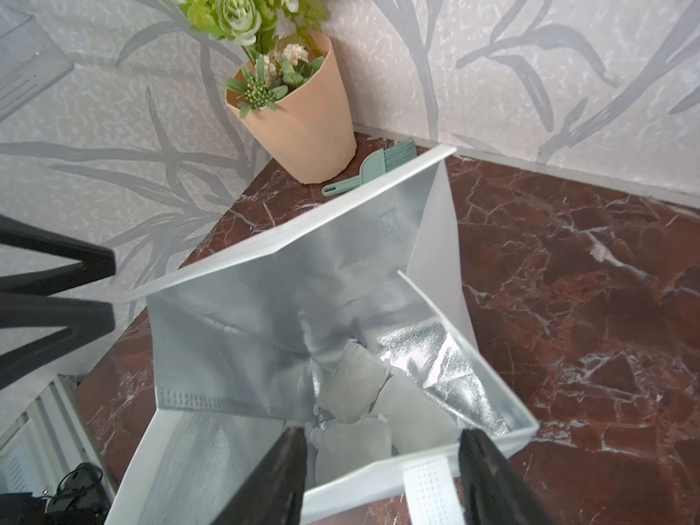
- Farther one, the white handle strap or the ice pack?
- the ice pack
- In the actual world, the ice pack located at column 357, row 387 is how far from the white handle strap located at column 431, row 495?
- around 27.1cm
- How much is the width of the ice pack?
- around 6.6cm
